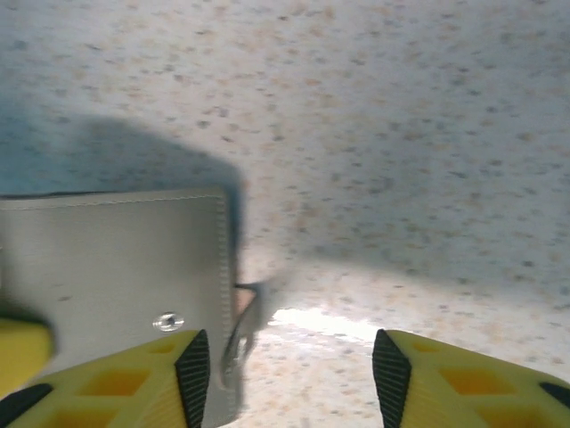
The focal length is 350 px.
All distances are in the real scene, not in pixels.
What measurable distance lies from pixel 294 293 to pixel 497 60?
108mm

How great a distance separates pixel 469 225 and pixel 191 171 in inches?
4.25

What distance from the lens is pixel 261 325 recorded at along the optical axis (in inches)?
5.79

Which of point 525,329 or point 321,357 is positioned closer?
point 525,329

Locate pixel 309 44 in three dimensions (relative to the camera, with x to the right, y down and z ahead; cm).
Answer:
(0.8, -6.2, 12.4)

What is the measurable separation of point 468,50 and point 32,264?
158 millimetres

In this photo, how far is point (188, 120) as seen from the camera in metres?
0.14

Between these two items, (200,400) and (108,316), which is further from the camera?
(108,316)

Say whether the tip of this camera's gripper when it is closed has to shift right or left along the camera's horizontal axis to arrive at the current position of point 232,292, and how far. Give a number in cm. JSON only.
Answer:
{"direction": "left", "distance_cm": 2.4}

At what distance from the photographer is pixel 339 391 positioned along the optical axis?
0.14 metres

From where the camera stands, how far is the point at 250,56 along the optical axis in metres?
0.13

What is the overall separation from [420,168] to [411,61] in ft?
0.12

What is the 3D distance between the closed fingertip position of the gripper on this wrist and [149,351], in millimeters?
36

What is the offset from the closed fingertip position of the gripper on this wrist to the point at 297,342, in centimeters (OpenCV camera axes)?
(0.3, 1.7, 5.1)

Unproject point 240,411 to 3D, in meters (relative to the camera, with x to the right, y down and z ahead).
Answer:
(-0.021, 0.086, 0.155)

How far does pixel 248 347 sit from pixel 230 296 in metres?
0.03

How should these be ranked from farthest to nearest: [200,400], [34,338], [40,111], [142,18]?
1. [40,111]
2. [142,18]
3. [34,338]
4. [200,400]

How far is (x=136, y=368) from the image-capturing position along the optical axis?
2.75 inches

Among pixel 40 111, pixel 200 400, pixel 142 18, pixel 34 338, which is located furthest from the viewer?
pixel 40 111

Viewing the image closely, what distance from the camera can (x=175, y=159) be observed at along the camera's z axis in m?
0.14

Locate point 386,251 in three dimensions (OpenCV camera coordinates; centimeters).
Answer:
(3.7, 1.3, 12.9)

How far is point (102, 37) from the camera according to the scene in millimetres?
145

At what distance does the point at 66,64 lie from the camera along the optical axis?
0.499 ft

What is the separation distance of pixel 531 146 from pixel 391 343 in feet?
0.27

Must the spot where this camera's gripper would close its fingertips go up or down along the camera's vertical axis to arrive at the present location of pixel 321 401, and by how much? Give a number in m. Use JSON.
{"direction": "down", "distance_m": 0.042}

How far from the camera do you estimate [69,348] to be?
12.5 centimetres

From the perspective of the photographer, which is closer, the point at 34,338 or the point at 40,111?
the point at 34,338
